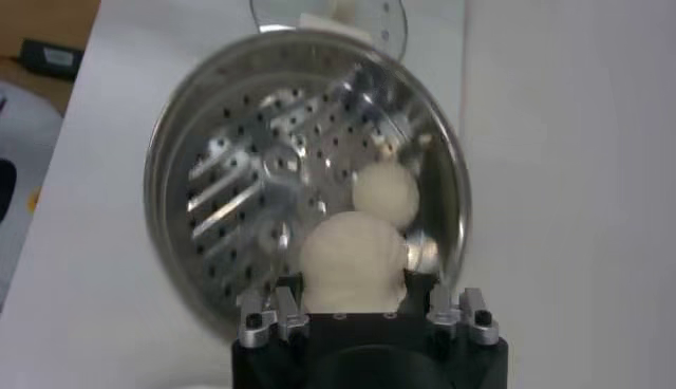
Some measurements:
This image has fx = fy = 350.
i need the depth for the spot at pixel (561,41)
Use mm.
Approx. 495 mm.
What is the direct line distance between the perforated tray near (255,180) and the spot at pixel (136,199) in mm?
Approx. 199 mm.
Compared with the spot at pixel (136,199), is the perforated tray near (255,180) closer to the camera? (yes/no)
Yes.
Can you tell if the spot at pixel (87,220) is closer to the camera than the spot at pixel (484,220)? (yes/no)
Yes.
